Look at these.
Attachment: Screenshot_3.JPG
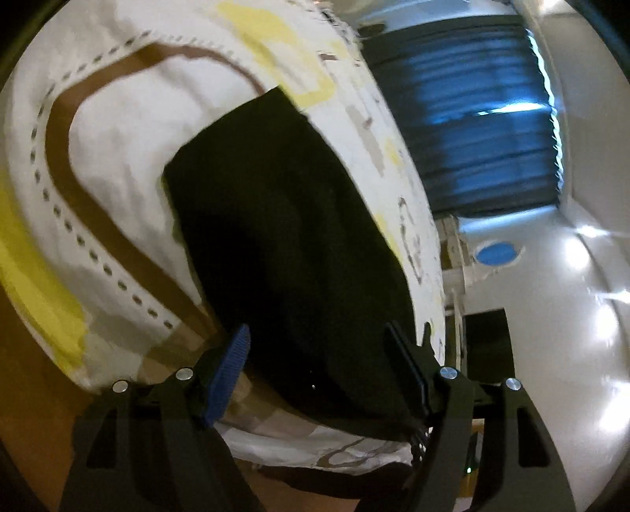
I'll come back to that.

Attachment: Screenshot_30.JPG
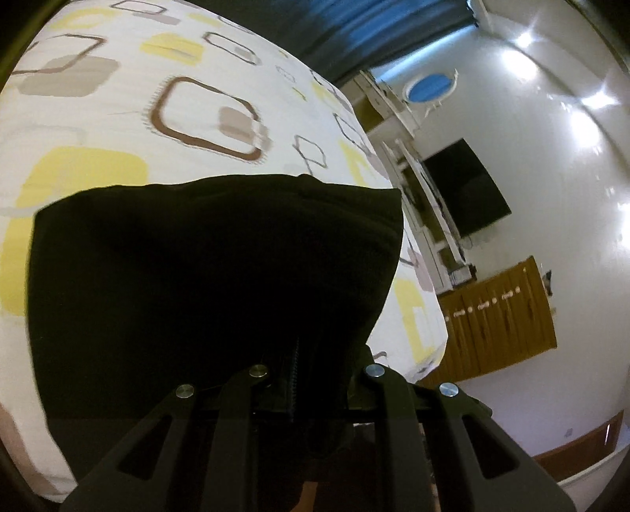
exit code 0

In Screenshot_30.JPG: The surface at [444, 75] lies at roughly 193.0 centimetres from the camera.
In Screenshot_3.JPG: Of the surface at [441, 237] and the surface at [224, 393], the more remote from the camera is the surface at [441, 237].
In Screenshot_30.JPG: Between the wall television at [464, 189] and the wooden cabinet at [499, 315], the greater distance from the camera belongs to the wall television.
